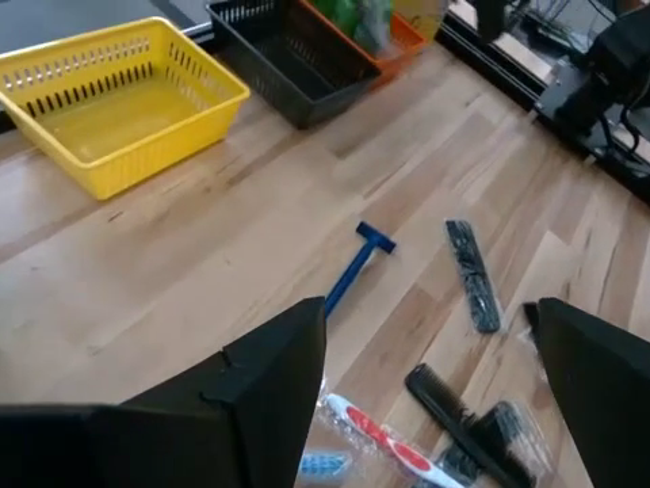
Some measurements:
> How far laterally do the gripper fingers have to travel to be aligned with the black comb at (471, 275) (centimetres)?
6.8 cm to the right
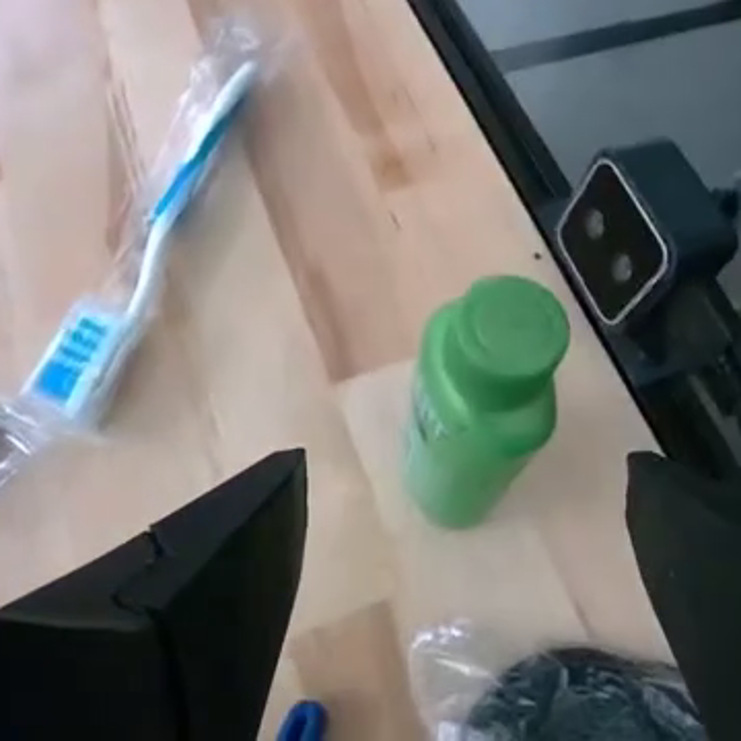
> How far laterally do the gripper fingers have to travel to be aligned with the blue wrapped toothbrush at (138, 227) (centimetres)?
11.1 cm to the left
